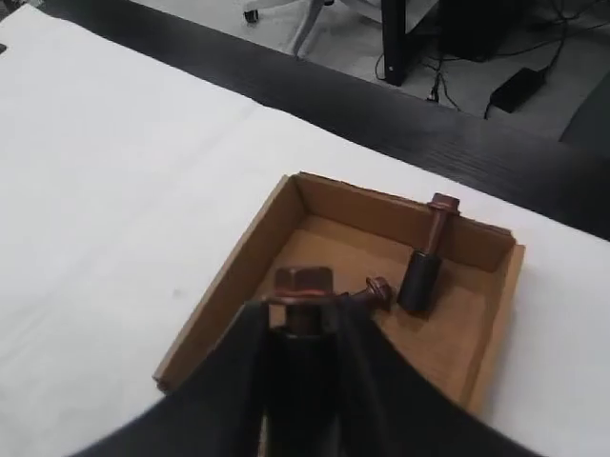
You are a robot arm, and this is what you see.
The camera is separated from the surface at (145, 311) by 323 millimetres.
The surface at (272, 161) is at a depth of 390 millimetres.
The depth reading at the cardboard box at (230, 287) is 289 millimetres.
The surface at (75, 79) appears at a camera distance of 515 millimetres.
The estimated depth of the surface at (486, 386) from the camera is 220 millimetres.
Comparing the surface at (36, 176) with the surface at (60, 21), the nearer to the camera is the surface at (36, 176).
